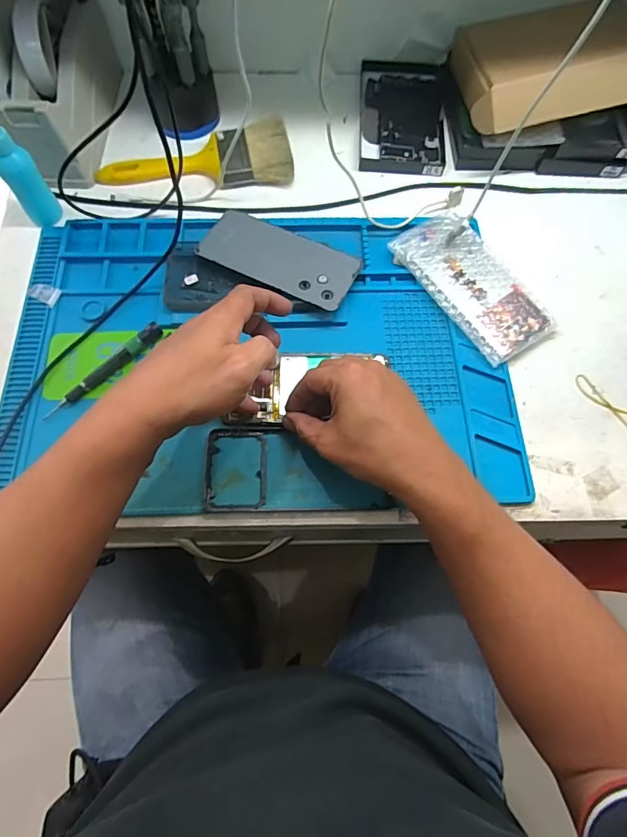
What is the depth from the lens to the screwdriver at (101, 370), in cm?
43.3
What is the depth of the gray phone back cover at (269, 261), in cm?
47.2
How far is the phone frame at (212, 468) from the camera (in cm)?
40.8
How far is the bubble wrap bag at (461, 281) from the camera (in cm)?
47.9
